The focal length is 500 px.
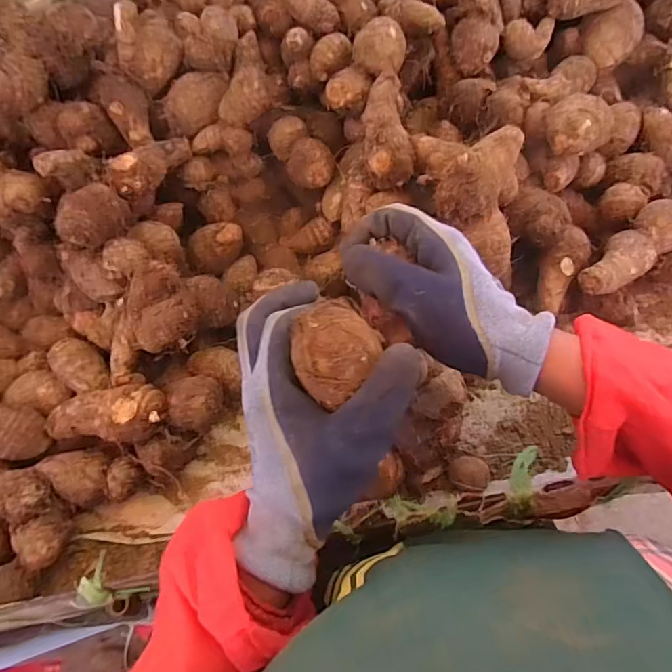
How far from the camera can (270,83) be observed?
0.521 m

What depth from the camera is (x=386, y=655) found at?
20.3 centimetres

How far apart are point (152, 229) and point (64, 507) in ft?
0.799

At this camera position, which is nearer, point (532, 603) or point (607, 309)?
point (532, 603)

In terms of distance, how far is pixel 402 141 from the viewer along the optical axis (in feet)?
1.374

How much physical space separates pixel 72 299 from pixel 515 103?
0.456m

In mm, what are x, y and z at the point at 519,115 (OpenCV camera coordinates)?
(172, -208, 442)

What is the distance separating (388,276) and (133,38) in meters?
0.407

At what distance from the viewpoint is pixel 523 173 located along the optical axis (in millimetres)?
459

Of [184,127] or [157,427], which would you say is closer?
[157,427]

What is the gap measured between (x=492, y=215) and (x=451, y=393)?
150 millimetres

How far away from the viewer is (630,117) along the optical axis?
1.527 feet

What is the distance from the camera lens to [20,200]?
46.1cm

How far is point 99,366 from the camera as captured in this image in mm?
464

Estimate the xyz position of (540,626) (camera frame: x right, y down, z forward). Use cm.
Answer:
(8.5, 11.7, 21.4)

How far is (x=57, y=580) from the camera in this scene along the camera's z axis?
43.0cm

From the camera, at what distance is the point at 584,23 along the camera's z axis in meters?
0.495

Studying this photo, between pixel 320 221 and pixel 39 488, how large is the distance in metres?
0.334

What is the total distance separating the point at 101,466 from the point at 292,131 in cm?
34.5

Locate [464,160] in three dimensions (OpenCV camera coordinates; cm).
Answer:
(9.9, -13.6, 36.8)

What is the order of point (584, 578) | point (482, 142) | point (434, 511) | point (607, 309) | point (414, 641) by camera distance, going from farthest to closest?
point (607, 309) → point (482, 142) → point (434, 511) → point (584, 578) → point (414, 641)

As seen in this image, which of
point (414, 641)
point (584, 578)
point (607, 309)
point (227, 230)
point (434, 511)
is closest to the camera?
point (414, 641)

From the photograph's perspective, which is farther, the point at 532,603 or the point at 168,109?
the point at 168,109
